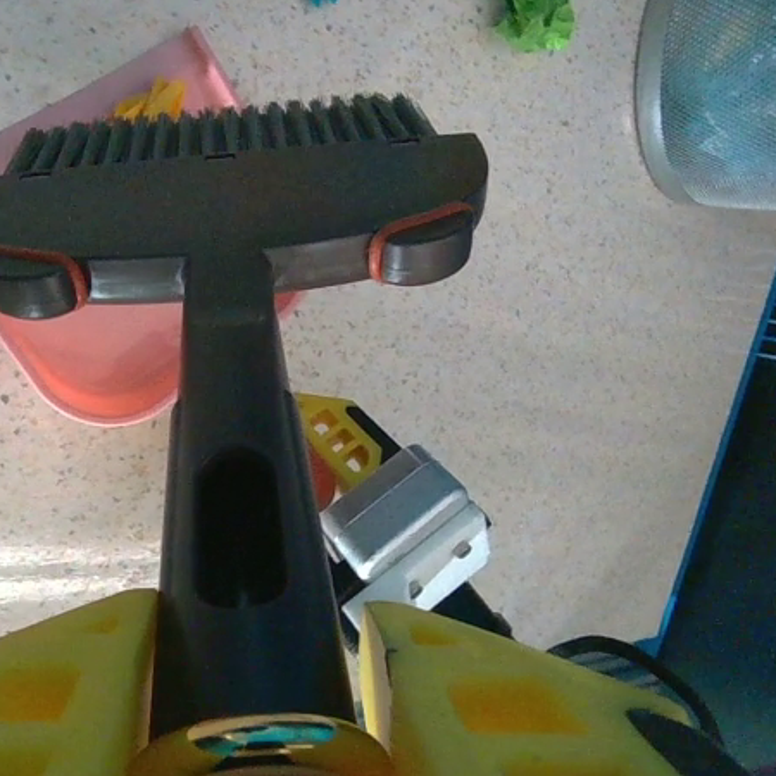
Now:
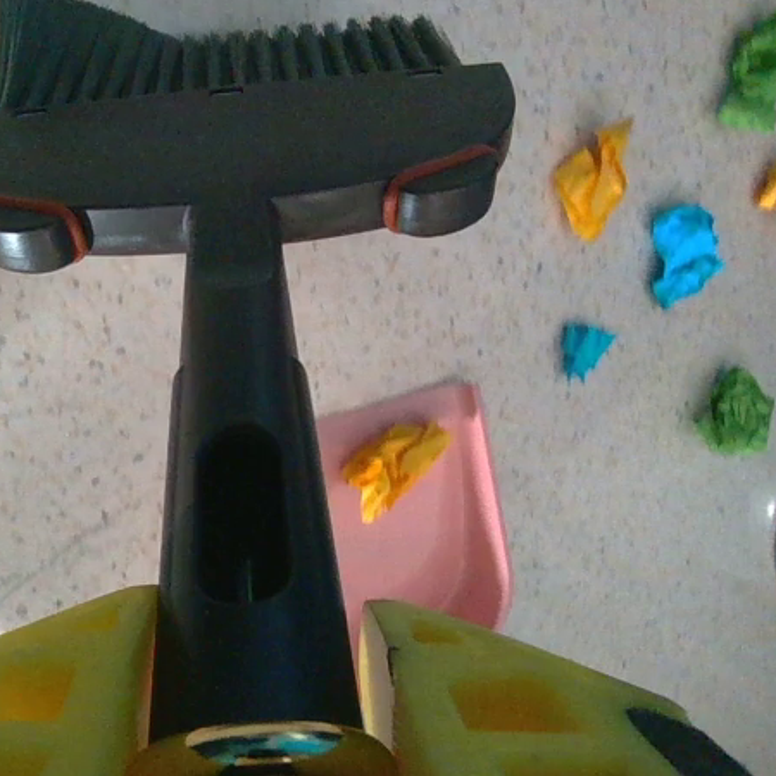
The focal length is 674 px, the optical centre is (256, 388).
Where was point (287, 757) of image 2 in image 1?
moved
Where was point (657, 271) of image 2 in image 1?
out of view
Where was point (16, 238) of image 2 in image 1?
moved
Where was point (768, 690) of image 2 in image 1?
[685, 307]
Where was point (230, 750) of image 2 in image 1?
moved
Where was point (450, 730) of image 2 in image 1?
on the gripper
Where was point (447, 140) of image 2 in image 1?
moved
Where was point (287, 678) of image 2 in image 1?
on the gripper
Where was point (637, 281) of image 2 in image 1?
out of view
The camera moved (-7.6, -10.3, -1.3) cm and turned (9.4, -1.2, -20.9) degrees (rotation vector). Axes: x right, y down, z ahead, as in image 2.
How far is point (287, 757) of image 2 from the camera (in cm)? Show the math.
In image 1: it moved, so can't triangulate
Depth: about 6.7 cm
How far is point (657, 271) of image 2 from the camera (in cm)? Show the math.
In image 1: out of view, so can't triangulate
Depth: about 37.0 cm
